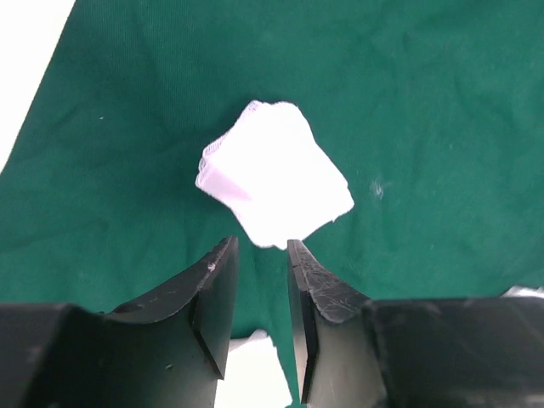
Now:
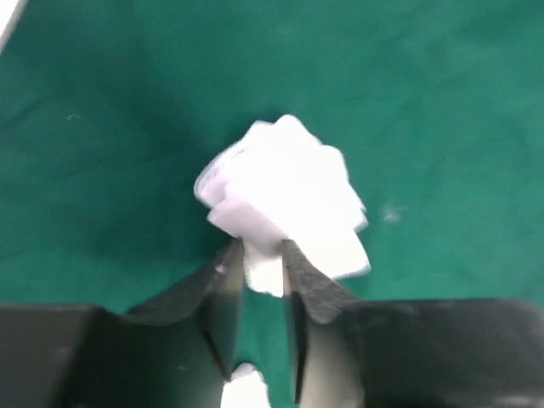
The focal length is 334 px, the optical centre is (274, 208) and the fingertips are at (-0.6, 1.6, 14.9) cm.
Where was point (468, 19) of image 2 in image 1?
[431, 14]
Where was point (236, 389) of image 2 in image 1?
[248, 355]
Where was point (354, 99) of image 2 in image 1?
[336, 88]
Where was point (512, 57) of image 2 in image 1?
[479, 42]
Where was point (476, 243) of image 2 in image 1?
[470, 216]
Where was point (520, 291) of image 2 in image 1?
[525, 264]
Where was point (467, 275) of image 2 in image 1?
[466, 248]
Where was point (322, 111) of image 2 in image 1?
[308, 101]
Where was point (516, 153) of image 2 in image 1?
[499, 129]
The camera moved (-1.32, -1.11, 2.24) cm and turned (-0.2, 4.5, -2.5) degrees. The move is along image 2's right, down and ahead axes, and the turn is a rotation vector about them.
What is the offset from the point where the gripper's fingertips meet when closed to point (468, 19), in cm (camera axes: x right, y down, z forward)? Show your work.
Match in image 1: (431, 14)
Lens distortion: small
With the camera's turn undone = (431, 14) rotated by (0.2, -4.5, 2.5) degrees = (408, 25)
Shift in x = 408 - 468 = -60 px
Pixels from centre = 408 - 274 = 134 px
Depth = (focal length * move right - pixels from centre * move ahead) / shift = (334 * (-1.32) - 134 * 2.24) / (-60) = (-440.88 - 300.16) / (-60) = -741.04 / (-60) = 12.4 cm
Right of the camera: about 7.4 cm
Down from the camera: about -7.2 cm
From the fingertips = (right, down, depth) - fingertips = (7.4, -7.2, 12.4) - (-0.6, 1.6, 14.9) = (8.0, -8.8, -2.5) cm
Is that point where the fingertips would close? no
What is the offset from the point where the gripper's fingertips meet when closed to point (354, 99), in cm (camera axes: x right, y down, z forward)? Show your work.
Match in image 1: (336, 88)
Lens distortion: small
With the camera's turn undone = (336, 88) rotated by (0.2, -4.5, 2.5) degrees = (314, 90)
Shift in x = 314 - 354 = -40 px
Pixels from centre = 314 - 274 = 40 px
Depth = (focal length * move right - pixels from centre * move ahead) / shift = (334 * (-1.32) - 40 * 2.24) / (-40) = (-440.88 - 89.6) / (-40) = -530.48 / (-40) = 13.3 cm
Right of the camera = (x - centre x) * depth / focal length = (354 - 274) * 13.3 / 334 = 3.2 cm
Down from the camera = (y - centre y) * depth / focal length = (99 - 208) * 13.3 / 334 = -4.3 cm
From the fingertips = (right, down, depth) - fingertips = (3.2, -4.3, 13.3) - (-0.6, 1.6, 14.9) = (3.8, -5.9, -1.6) cm
Is that point where the fingertips would close? no
